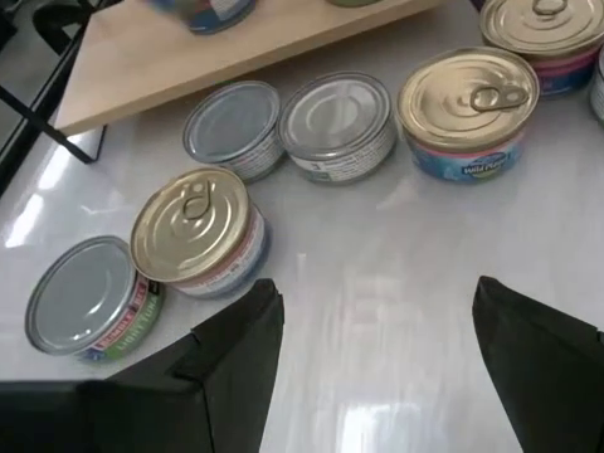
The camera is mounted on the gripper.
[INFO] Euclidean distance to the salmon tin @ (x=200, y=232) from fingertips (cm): 19
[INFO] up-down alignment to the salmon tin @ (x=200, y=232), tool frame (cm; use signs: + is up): -4
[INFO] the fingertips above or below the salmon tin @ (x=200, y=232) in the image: below
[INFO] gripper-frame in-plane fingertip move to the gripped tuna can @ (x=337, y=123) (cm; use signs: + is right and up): (-1, 3)
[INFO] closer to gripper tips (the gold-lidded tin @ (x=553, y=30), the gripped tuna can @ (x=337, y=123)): gripped tuna can
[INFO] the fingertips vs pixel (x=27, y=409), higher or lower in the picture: higher
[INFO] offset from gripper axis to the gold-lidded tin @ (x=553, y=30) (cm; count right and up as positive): (13, 9)
